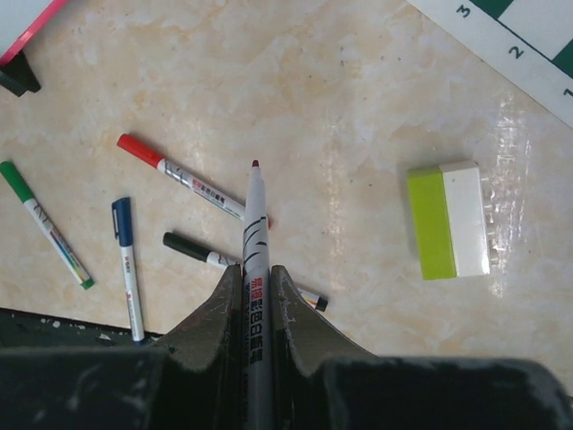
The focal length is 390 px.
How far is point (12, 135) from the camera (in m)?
0.355
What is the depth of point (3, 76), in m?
0.303
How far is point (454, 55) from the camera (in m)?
0.226
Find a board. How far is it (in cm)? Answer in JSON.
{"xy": [567, 47], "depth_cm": 20.7}
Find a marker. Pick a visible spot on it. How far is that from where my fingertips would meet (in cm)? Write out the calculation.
Where the fingertips would meet: pixel (260, 271), depth ~ 14.9 cm
Marker: pixel (8, 169), depth ~ 35.7 cm
Ahead = object depth - fingertip depth = 35.7 - 14.9 = 20.8 cm
Right of the fingertips ~ -24.1 cm
Down from the fingertips ~ -6.5 cm
Distance = sqrt(ahead**2 + right**2 + down**2) = sqrt(20.8**2 + (-24.1)**2 + (-6.5)**2) = 32.5 cm
